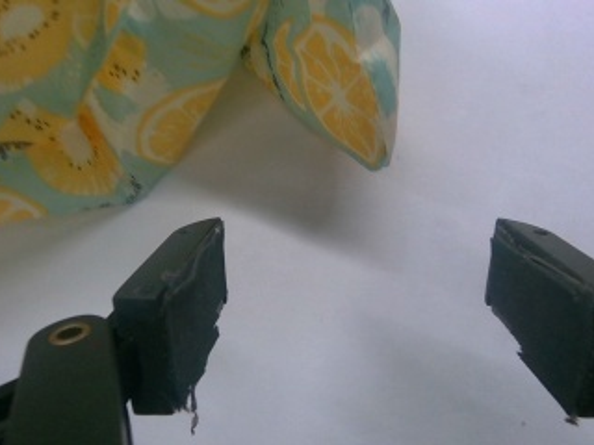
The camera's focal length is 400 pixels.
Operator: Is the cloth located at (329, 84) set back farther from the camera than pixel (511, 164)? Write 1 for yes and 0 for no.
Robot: 0
